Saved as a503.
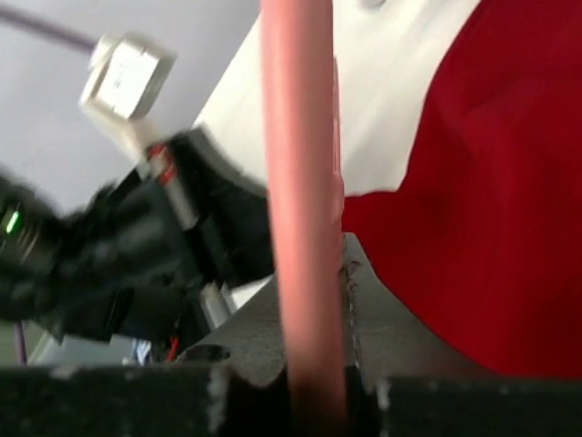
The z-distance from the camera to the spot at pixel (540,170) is 27.7 centimetres.
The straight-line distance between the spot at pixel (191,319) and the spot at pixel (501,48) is 37.3 centimetres.
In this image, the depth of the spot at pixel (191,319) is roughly 54.2 centimetres.
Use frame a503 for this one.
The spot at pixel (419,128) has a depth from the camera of 37.6 centimetres.
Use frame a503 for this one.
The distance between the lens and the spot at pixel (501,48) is 34.3 centimetres.
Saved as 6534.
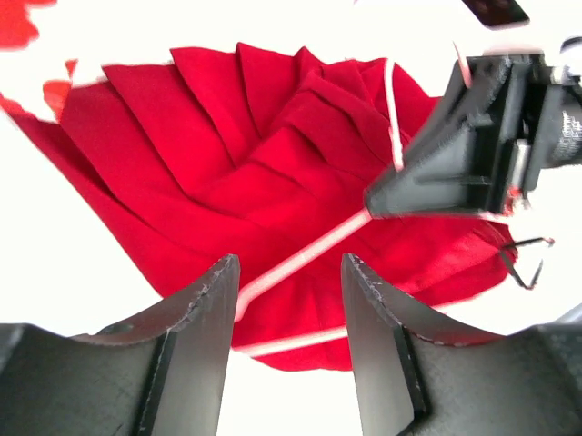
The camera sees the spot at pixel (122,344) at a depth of 4.9 centimetres.
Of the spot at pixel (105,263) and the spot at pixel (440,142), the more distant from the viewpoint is the spot at pixel (105,263).
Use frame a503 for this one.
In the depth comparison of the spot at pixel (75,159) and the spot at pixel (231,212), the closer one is the spot at pixel (231,212).
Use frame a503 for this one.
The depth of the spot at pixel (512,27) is 34.3 centimetres.
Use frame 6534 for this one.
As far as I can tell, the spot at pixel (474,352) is 4.4 centimetres from the camera.
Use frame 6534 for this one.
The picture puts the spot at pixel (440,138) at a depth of 22.8 centimetres.
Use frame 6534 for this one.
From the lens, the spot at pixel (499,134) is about 21.6 centimetres away.
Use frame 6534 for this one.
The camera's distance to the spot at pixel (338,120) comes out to 38.8 centimetres.
